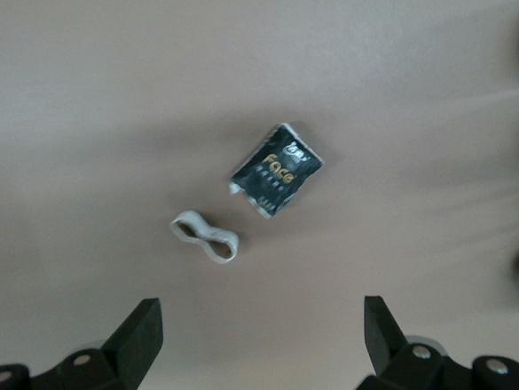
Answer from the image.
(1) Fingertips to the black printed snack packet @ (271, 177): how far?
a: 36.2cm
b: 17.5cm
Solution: b
